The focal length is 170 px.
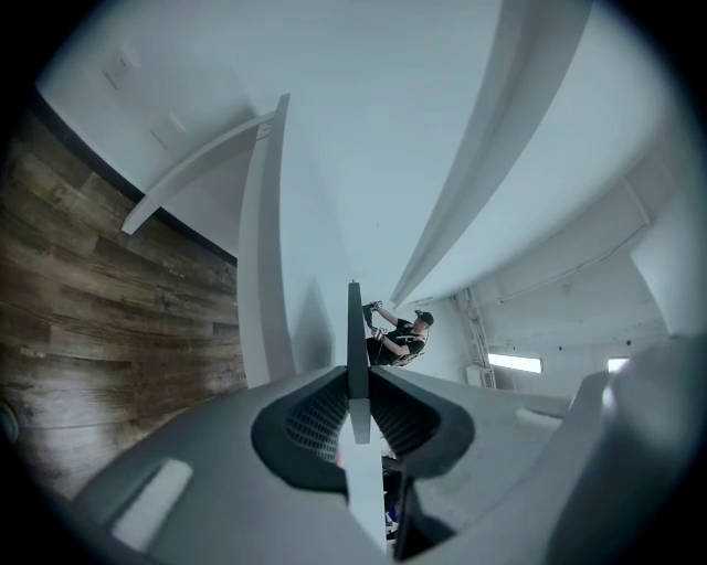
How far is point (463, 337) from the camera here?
11.338ft

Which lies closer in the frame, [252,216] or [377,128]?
[252,216]

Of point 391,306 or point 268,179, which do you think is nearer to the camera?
point 268,179

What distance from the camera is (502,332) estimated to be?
240.5 centimetres

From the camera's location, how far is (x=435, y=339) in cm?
354.5

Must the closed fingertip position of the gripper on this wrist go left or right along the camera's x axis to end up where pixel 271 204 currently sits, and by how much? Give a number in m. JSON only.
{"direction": "left", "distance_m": 0.086}

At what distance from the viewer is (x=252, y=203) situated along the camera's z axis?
154mm

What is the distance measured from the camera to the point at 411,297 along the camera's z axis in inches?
98.34

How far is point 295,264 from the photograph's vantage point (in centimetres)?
15.3

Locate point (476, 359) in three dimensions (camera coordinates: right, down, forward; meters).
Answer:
(2.770, 1.756, 3.120)

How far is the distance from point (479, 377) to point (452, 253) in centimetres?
317.3

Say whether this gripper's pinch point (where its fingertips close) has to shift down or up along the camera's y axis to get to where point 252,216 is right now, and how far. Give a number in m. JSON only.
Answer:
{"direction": "up", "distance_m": 0.120}

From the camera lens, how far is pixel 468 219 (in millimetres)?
761

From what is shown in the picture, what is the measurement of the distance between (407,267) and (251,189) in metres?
1.648

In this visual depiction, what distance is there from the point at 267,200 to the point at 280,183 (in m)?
0.021

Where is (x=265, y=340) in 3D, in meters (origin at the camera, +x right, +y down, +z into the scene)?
(-0.067, 0.043, 0.112)

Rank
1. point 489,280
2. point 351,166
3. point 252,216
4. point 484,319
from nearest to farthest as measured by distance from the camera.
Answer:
1. point 252,216
2. point 351,166
3. point 489,280
4. point 484,319

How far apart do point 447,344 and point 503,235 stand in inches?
127.96

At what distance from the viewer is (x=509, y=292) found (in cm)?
202.9

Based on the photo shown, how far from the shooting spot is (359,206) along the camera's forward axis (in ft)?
2.439

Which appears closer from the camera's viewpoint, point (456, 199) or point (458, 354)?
point (456, 199)

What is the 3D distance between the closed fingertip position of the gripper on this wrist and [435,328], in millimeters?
4101

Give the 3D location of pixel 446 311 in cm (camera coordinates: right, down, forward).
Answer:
(219.0, 70.1, 367.3)

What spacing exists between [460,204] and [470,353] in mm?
3924

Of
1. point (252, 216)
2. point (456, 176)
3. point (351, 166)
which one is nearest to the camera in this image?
point (252, 216)

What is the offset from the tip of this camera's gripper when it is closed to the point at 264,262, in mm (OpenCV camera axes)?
(-82, -70, 16)

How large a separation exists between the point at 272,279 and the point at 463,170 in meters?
0.891
